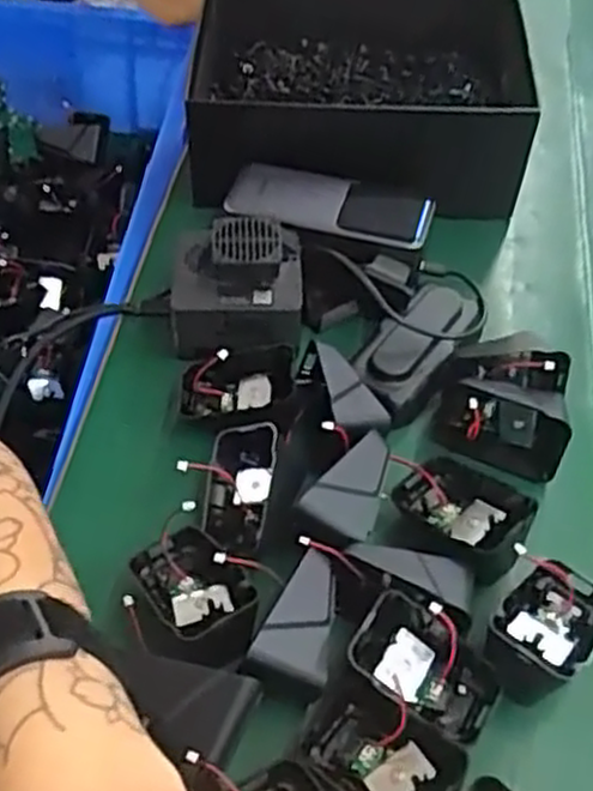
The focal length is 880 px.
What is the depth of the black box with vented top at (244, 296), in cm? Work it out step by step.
Endpoints: (236, 216), (236, 350)
True size ≈ 8.1 cm
Apparent size = 350 - 216 = 134 px
Depth = focal length × true size / apparent size = 880 × 8.1 / 134 = 53.2 cm
